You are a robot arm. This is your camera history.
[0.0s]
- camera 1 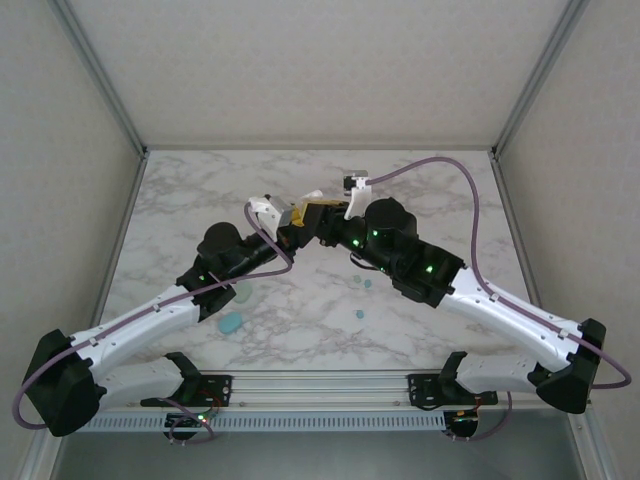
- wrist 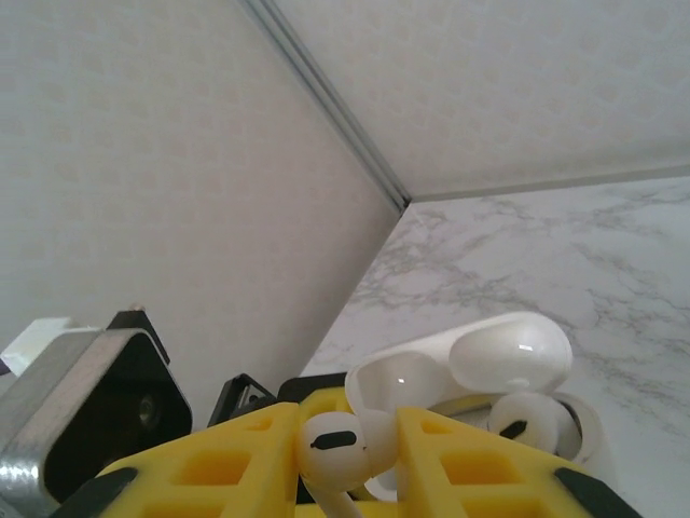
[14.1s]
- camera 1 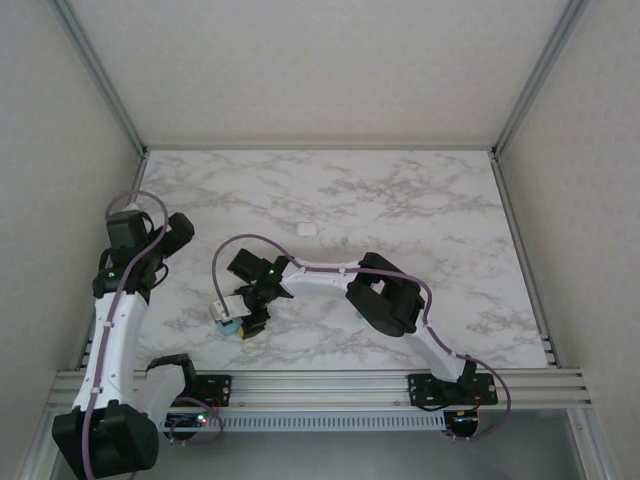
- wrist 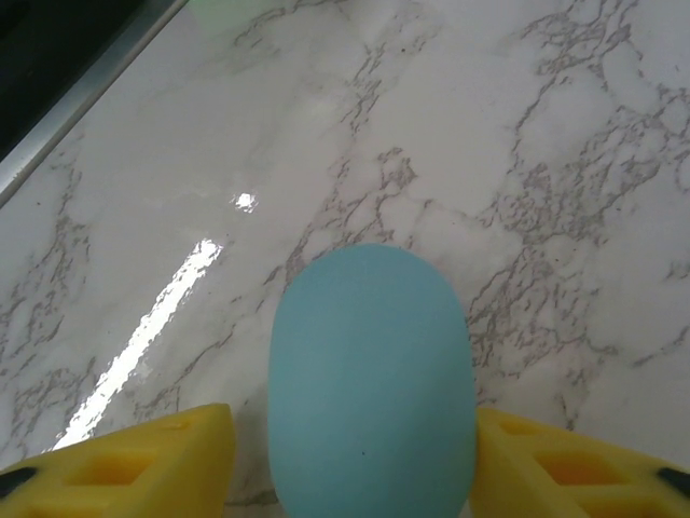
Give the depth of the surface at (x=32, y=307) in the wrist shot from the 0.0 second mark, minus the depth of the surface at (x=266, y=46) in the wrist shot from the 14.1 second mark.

39.7cm

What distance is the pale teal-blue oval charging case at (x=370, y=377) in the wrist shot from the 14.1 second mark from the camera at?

Approx. 7.7cm

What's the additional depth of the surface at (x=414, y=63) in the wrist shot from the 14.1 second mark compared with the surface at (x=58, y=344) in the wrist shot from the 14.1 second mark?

Approx. 2.6cm

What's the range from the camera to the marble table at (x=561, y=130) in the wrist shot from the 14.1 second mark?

Approx. 12.7cm

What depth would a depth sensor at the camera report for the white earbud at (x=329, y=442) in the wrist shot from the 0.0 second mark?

Approx. 8.0cm

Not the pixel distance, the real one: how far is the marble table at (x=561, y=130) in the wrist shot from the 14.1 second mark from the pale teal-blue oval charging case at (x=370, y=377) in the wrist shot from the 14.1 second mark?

Approx. 9.9cm

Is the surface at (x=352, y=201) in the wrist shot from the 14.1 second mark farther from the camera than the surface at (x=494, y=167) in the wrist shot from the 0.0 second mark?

No

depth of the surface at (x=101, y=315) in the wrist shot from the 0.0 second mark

Approx. 57.5cm

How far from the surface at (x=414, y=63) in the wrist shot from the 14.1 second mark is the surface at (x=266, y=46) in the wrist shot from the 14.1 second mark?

Approx. 4.5cm

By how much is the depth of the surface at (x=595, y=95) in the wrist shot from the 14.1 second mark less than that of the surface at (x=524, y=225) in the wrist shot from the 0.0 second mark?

50.6cm

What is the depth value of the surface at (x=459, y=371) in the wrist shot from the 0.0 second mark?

Approx. 13.7cm

